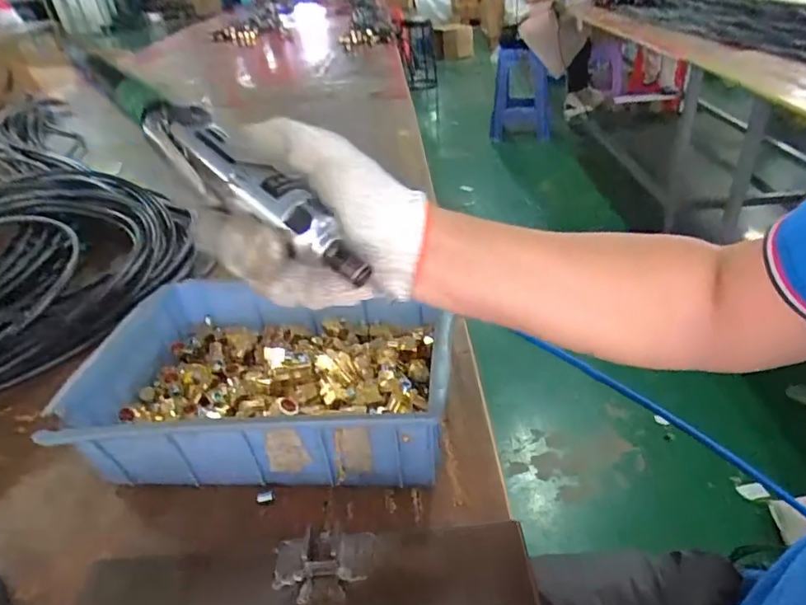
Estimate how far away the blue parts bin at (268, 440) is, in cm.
47.6
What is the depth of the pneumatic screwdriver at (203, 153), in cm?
35.1
